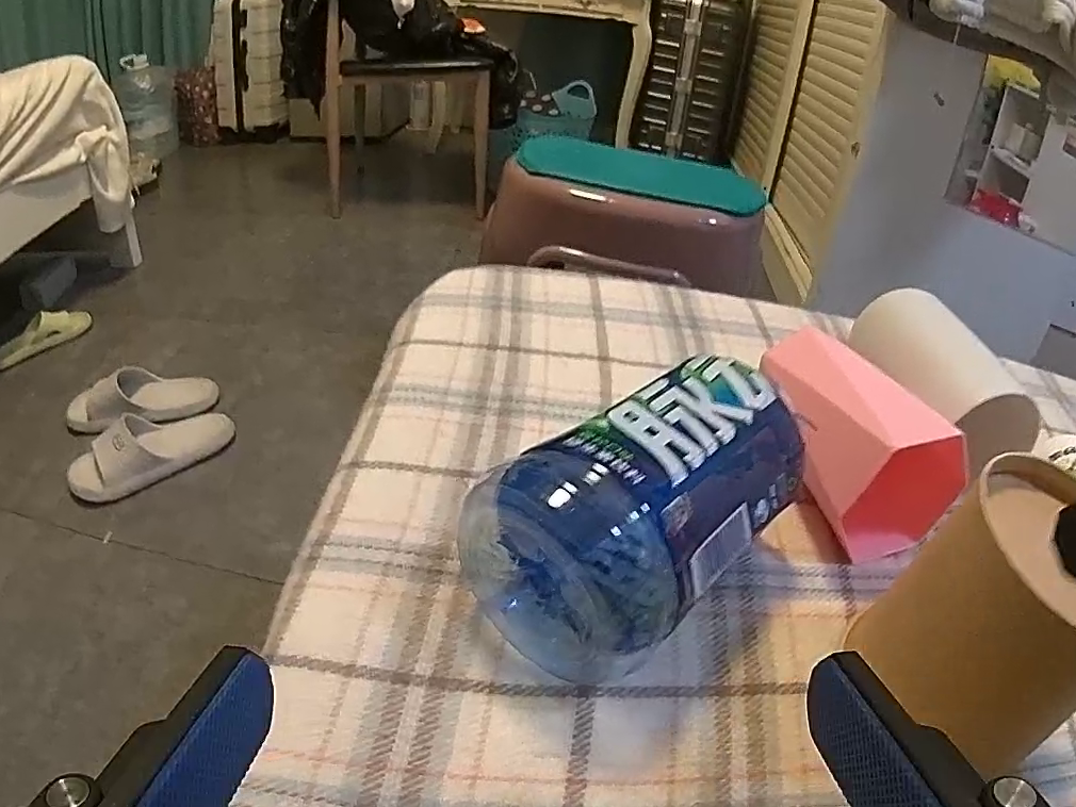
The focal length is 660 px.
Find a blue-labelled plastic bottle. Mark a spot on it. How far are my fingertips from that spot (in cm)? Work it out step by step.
Where the fingertips would meet: at (536, 640), depth ~ 13.1 cm
Blue-labelled plastic bottle: at (594, 540), depth ~ 16.8 cm
Forward = object depth - fingertip depth = 16.8 - 13.1 = 3.7 cm
Right of the fingertips ~ 1.5 cm
Down from the fingertips ~ -1.7 cm
Straight-line distance = sqrt(forward**2 + right**2 + down**2) = sqrt(3.7**2 + 1.5**2 + (-1.7)**2) = 4.3 cm
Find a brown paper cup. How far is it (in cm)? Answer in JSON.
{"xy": [985, 641], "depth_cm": 14.1}
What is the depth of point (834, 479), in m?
0.234
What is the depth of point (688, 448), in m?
0.186
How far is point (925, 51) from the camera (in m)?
0.849
